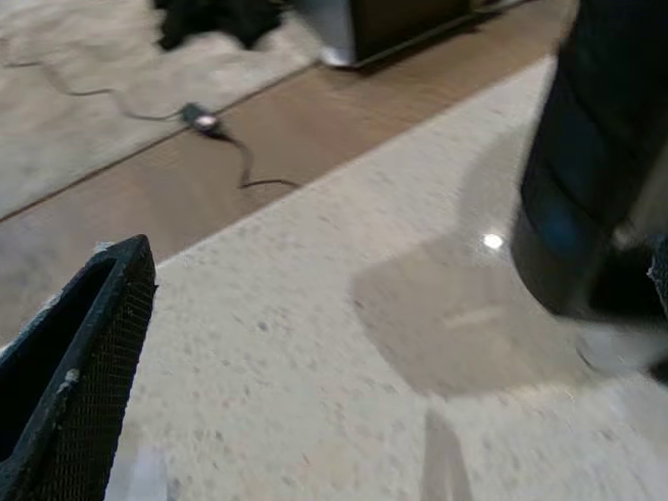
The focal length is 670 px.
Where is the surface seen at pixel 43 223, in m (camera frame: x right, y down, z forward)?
(-0.651, -0.059, 1.480)

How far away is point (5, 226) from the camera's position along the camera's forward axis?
4.873 ft

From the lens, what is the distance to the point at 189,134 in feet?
5.27

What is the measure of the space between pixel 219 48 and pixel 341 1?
16.10 inches

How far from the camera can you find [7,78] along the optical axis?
1808 millimetres

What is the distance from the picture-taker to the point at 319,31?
1.73 metres

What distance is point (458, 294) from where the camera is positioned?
26.1 cm

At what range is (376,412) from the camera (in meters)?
0.23

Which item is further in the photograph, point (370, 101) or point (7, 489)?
point (370, 101)

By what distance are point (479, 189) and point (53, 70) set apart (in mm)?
1783

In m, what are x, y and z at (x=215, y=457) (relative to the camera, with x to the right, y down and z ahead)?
(-0.042, 0.074, 0.230)

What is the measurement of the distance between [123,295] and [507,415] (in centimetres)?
16.3

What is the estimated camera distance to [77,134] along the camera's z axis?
164.1 centimetres

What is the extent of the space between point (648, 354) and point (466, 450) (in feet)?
0.25

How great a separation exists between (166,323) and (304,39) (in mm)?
1622

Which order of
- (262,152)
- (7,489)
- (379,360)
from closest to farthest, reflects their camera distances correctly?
1. (7,489)
2. (379,360)
3. (262,152)

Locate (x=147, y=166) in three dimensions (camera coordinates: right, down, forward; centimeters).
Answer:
(-43.7, -19.6, 155.4)

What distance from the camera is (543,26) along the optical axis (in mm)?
1743

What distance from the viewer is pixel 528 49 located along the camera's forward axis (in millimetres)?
1685

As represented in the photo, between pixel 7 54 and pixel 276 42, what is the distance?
2.509 ft

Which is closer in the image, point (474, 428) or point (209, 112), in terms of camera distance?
point (474, 428)

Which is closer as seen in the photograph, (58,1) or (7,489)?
(7,489)

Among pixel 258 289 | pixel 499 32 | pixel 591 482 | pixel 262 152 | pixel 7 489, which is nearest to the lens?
pixel 7 489
